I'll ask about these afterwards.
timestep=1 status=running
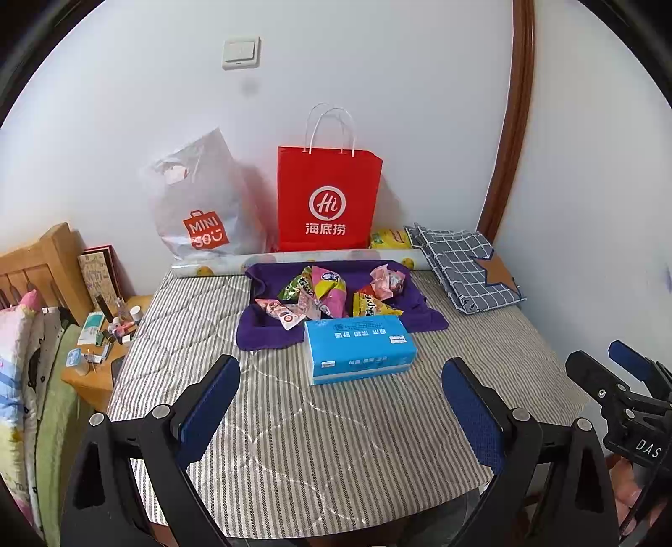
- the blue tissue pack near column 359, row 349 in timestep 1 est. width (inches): 3.7
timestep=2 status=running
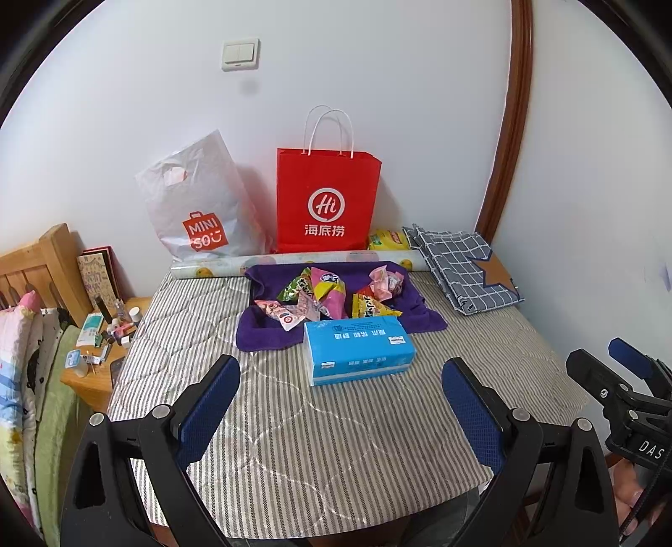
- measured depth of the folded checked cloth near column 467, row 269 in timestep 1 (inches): 25.2
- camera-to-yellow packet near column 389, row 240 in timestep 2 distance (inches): 28.2
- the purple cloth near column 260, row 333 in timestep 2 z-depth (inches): 15.5
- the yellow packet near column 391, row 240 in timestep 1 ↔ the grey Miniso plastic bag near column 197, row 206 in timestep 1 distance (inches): 19.9
